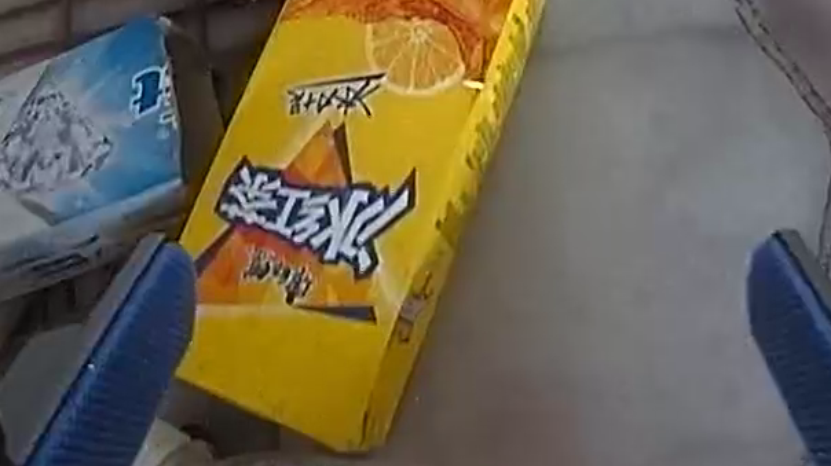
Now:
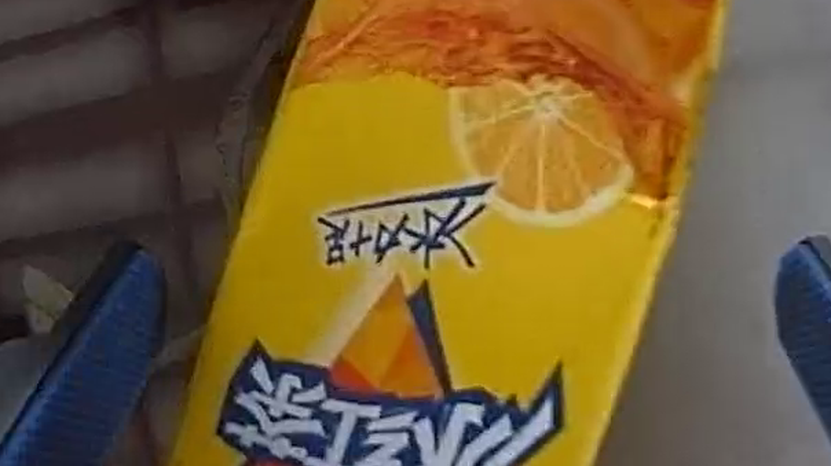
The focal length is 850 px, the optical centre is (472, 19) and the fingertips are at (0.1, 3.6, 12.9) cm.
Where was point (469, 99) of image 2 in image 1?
[376, 29]
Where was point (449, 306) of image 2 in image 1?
[355, 137]
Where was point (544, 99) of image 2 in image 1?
[418, 29]
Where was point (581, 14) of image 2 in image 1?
out of view
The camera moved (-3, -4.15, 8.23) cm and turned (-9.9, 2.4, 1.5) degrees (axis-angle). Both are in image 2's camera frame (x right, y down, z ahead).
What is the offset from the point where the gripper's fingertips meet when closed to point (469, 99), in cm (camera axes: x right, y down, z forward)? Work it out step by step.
In image 1: (376, 29)
Lens distortion: small
Corrected for the turn = (376, 29) rotated by (9.9, -2.4, -1.5) degrees = (337, -116)
Shift in y = -116 - 99 = -215 px
Pixels from centre = -116 - 19 = -135 px
Depth = (focal length * move down - pixels from centre * move ahead) / shift = (850 * (-4.15) - (-135) * 8.23) / (-215) = (-3527.5 - (-1111.05)) / (-215) = -2416.45 / (-215) = 11.2 cm
Right of the camera = (x - centre x) * depth / focal length = (469 - 472) * 11.2 / 850 = 0.0 cm
Down from the camera = (y - centre y) * depth / focal length = (99 - 19) * 11.2 / 850 = 1.1 cm
Offset = (right, down, depth) - fingertips = (0.0, 1.1, 11.2) - (0.1, 3.6, 12.9) = (-0.1, -2.5, -1.7) cm
Between the fingers? no
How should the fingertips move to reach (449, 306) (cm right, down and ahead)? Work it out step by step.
In image 1: (355, 137)
Lens distortion: small
Corrected for the turn = (355, 137) rotated by (9.9, -2.4, -1.5) degrees = (321, -7)
Shift in y = -7 - 306 = -313 px
Pixels from centre = -7 - 19 = -26 px
Depth = (focal length * move down - pixels from centre * move ahead) / shift = (850 * (-4.15) - (-26) * 8.23) / (-313) = (-3527.5 - (-213.98)) / (-313) = -3313.52 / (-313) = 10.6 cm
Right of the camera = (x - centre x) * depth / focal length = (449 - 472) * 10.6 / 850 = -0.3 cm
Down from the camera = (y - centre y) * depth / focal length = (306 - 19) * 10.6 / 850 = 3.6 cm
Offset = (right, down, depth) - fingertips = (-0.3, 3.6, 10.6) - (0.1, 3.6, 12.9) = (-0.4, 0.0, -2.3) cm
Between the fingers? yes
